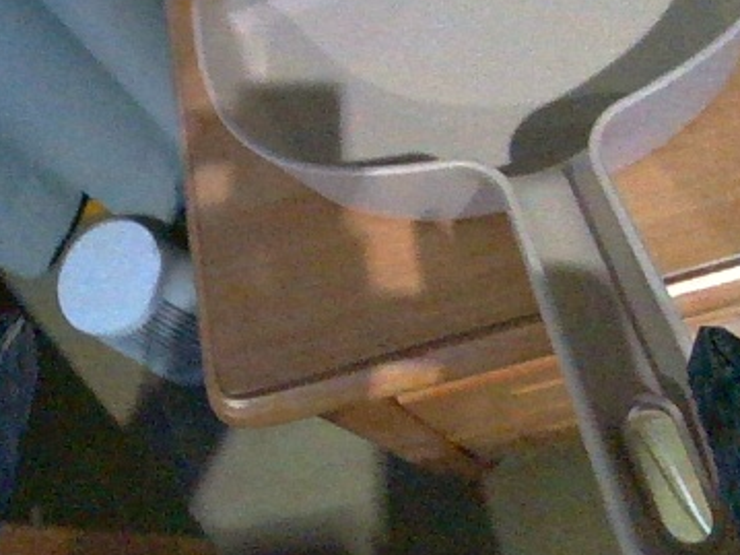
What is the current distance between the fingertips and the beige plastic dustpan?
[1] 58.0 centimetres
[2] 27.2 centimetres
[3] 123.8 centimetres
[2]
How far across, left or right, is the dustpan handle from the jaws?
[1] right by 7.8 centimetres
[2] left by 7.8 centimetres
[1]
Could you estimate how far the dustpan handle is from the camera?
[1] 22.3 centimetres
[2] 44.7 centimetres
[1]
